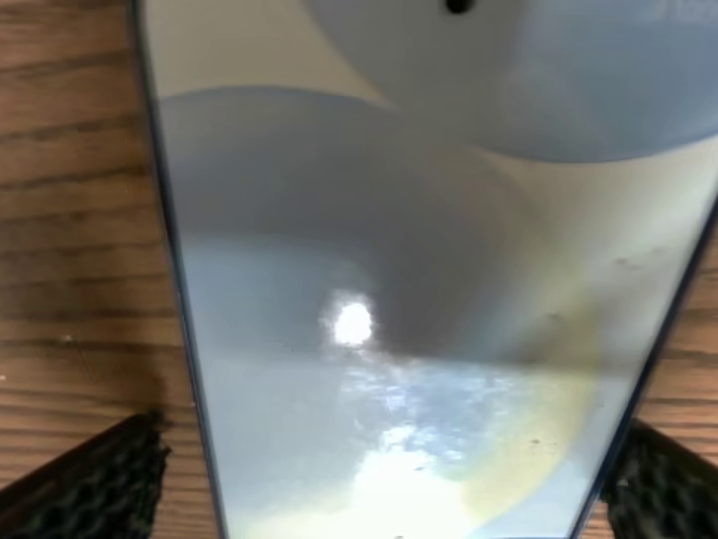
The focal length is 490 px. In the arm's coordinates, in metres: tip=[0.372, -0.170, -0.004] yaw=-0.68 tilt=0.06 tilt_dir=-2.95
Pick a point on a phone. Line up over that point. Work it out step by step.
Phone: at (449, 163)
Spot straight below the gripper: (361, 438)
Gap right in the image ≈ 0.012 m
Gap up in the image ≈ 0.056 m
Image right, in the arm's axes = (cos(yaw), sin(yaw)) = (cos(-0.68), sin(-0.68)) = (0.778, -0.629)
Image up, in the arm's axes = (-sin(yaw), cos(yaw)) = (0.629, 0.778)
Move = gap right × image right + gap up × image up = 0.012 × (0.778, -0.629) + 0.056 × (0.629, 0.778) = (0.045, 0.036) m
Goal = tip + move = (0.372, -0.170) + (0.045, 0.036) = (0.417, -0.134) m
Length of the move = √(0.045² + 0.036²) = 0.058 m
Already lined up (within 0.02 m)? 0.058 ≥ 0.02, so no
